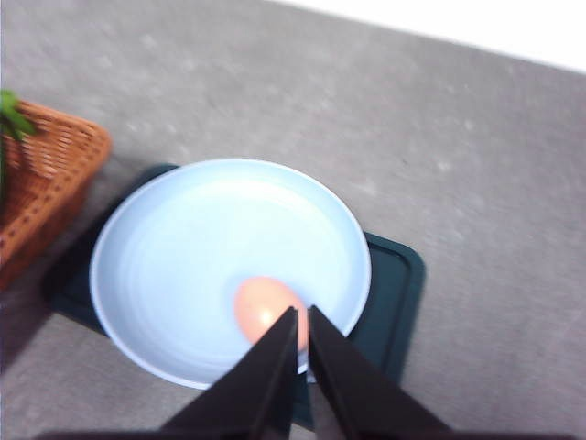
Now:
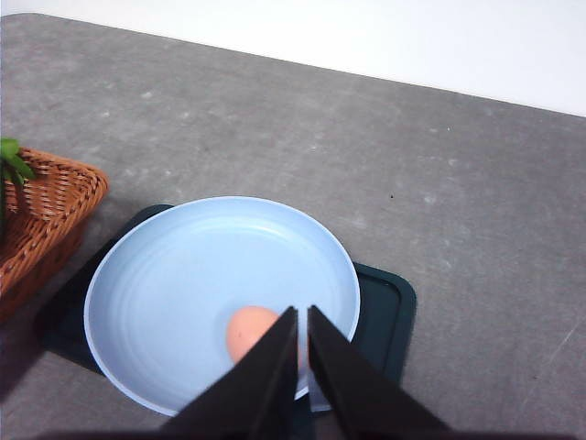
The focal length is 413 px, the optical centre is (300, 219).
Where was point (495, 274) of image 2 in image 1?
[507, 247]
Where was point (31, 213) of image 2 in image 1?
[32, 169]
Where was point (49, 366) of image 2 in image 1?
[58, 328]
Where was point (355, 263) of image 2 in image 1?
[365, 233]
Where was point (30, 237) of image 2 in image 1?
[33, 197]
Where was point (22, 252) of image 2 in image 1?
[26, 215]
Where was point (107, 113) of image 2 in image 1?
[107, 59]
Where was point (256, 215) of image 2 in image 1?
[265, 180]
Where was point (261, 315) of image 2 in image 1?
[269, 287]
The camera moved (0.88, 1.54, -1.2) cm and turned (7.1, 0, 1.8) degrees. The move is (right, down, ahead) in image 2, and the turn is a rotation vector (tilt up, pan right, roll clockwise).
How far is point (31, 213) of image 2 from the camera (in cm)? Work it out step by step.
Match in image 1: (32, 169)
Lens distortion: small
Corrected for the turn = (32, 169) rotated by (-7.1, 0, -1.8) degrees = (33, 229)
Shift in y = 229 - 213 = 16 px
Pixels from centre = 229 - 219 = 10 px
Depth = (focal length × move down - pixels from centre × move ahead) / shift = (413 × 1.54 - 10 × (-1.2)) / 16 = (636.02 - (-12)) / 16 = 648.02 / 16 = 40.5 cm
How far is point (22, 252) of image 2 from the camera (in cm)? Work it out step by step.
Match in image 1: (26, 215)
Lens distortion: small
Corrected for the turn = (26, 215) rotated by (-7.1, 0, -1.8) degrees = (25, 275)
Shift in y = 275 - 252 = 23 px
Pixels from centre = 275 - 219 = 56 px
Depth = (focal length × move down - pixels from centre × move ahead) / shift = (413 × 1.54 - 56 × (-1.2)) / 23 = (636.02 - (-67.2)) / 23 = 703.22 / 23 = 30.6 cm
